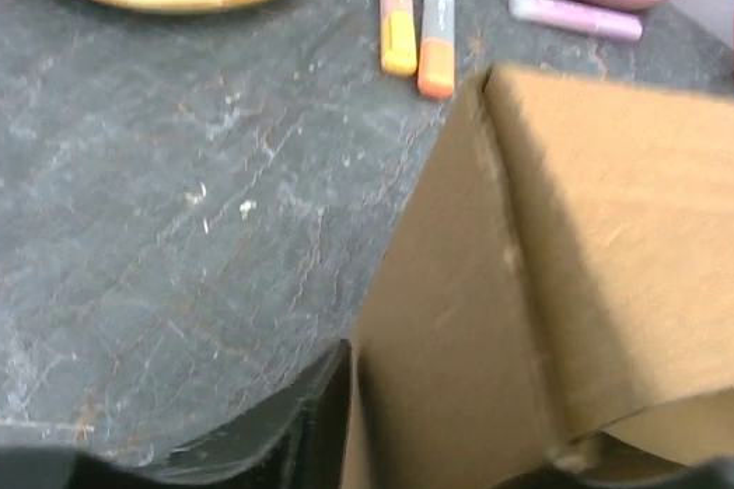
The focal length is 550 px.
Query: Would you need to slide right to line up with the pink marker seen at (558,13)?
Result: yes
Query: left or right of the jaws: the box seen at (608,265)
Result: right
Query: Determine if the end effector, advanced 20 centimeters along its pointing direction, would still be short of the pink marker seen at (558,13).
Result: yes
